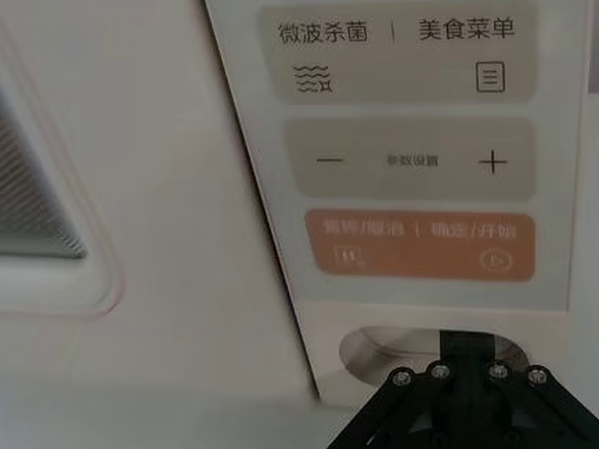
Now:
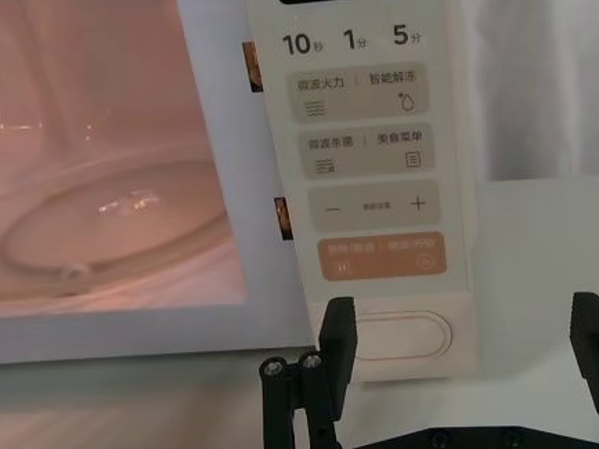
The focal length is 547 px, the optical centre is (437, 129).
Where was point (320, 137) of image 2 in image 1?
[302, 20]
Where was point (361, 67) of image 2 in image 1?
out of view
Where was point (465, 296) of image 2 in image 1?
[560, 317]
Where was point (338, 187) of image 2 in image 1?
[339, 120]
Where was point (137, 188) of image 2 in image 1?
hidden
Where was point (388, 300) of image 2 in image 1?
[426, 311]
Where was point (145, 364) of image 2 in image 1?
hidden
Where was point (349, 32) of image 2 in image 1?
out of view
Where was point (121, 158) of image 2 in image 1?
hidden
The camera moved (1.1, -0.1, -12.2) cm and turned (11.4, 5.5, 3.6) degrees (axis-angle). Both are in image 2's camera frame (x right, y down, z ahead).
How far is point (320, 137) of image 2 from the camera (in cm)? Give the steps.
Match in image 1: (302, 20)
Lens distortion: small
Without the rotation = (302, 20) rotated by (-11.4, -5.5, -3.6) degrees = (244, 139)
Disparity in x = 244 - 320 = -76 px
Pixels from centre = 244 - 437 = -193 px
Depth = (focal length * move right - pixels from centre * move ahead) / disparity = (547 * 1.1 - (-193) * (-12.2)) / (-76) = (601.7 - 2354.6) / (-76) = -1752.9 / (-76) = 23.1 cm
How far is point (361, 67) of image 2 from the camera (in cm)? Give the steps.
Match in image 1: out of view, so can't triangulate
Depth by eye ~ 22.3 cm
